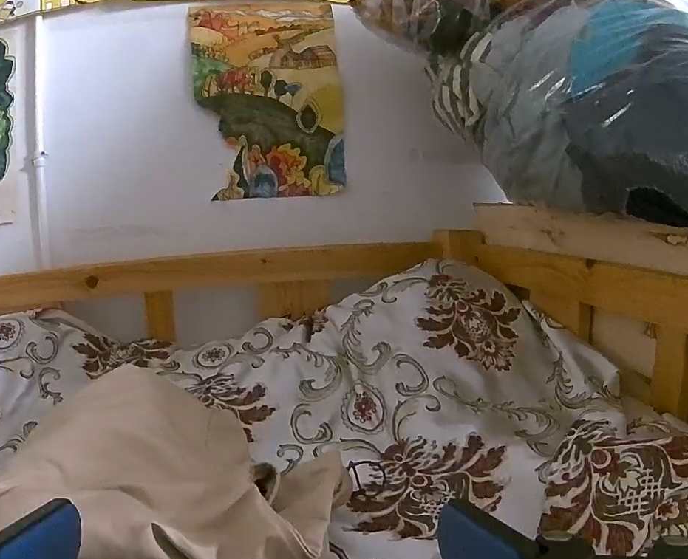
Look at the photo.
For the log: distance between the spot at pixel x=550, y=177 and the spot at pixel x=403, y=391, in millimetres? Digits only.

321

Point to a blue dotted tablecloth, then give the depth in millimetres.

not found

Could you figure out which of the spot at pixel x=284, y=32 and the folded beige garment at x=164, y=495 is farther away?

spot at pixel x=284, y=32

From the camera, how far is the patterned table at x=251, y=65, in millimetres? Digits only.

no patterned table visible

